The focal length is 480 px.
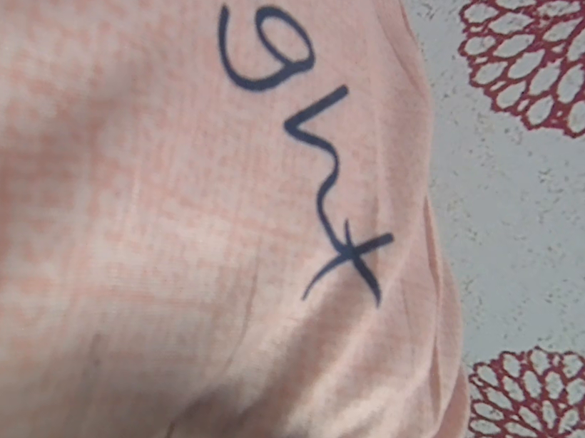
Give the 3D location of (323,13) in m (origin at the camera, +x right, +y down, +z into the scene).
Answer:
(0.005, -0.042, 0.113)

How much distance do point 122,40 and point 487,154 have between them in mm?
526

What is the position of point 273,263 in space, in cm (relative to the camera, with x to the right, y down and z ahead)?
(-0.4, 0.8, 9.1)

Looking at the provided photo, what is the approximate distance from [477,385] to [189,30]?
1.797 feet

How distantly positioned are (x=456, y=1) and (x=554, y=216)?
21.6cm

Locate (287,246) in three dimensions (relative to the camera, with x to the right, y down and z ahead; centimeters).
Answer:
(-0.2, 0.5, 9.4)

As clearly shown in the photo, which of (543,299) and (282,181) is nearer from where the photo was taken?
(282,181)

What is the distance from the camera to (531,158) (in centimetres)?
53.3

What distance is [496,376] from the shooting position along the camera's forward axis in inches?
21.45

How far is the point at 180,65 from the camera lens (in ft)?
0.232

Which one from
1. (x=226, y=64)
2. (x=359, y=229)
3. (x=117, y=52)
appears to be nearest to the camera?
(x=117, y=52)

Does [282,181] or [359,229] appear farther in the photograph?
[359,229]

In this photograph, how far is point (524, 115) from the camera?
0.533m

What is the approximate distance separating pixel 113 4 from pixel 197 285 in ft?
0.134

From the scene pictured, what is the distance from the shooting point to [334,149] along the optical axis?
110mm

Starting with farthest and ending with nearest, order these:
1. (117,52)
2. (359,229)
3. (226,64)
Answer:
(359,229) → (226,64) → (117,52)

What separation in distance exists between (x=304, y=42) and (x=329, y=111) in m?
0.015

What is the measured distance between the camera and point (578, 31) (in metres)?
0.514

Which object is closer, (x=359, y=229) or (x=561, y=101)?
(x=359, y=229)

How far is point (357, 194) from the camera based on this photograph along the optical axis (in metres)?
0.116

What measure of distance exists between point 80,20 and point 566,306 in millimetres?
548

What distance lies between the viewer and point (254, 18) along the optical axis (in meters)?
0.089

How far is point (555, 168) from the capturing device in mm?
527
